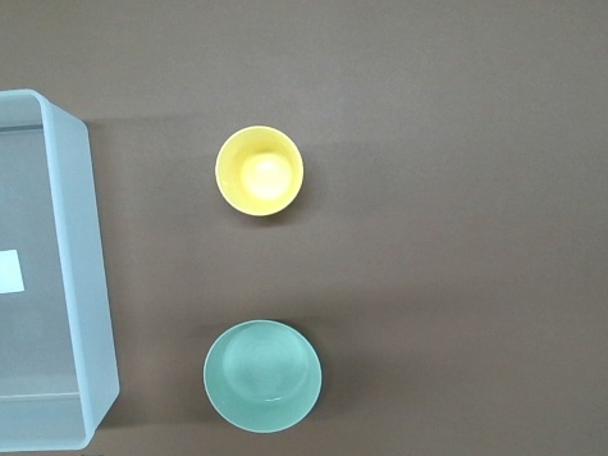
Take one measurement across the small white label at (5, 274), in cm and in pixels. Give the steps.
Real size: about 4.6 cm
Edge pixels: (1, 251), (9, 293)
Size in the image = sqrt((9 - 1)^2 + (293 - 251)^2) = 43 px
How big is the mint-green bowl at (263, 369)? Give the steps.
Real size: about 12.2 cm
Edge pixels: (204, 376), (320, 376)
Size in the image = 320 - 204 = 116 px
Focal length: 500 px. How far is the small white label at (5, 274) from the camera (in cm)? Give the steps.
Distance from the camera = focal length * real size / size in the image = 500 * 4.6 / 43 = 53.5 cm
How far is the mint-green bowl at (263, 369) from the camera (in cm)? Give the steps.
Distance from the camera = focal length * real size / size in the image = 500 * 12.2 / 116 = 52.6 cm
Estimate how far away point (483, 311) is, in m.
0.530
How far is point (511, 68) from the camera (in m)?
0.489
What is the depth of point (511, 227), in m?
0.514
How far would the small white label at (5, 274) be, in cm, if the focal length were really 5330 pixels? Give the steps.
Distance from the camera = focal length * real size / size in the image = 5330 * 4.6 / 43 = 570.2 cm
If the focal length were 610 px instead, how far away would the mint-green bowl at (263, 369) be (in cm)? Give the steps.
Distance from the camera = focal length * real size / size in the image = 610 * 12.2 / 116 = 64.2 cm
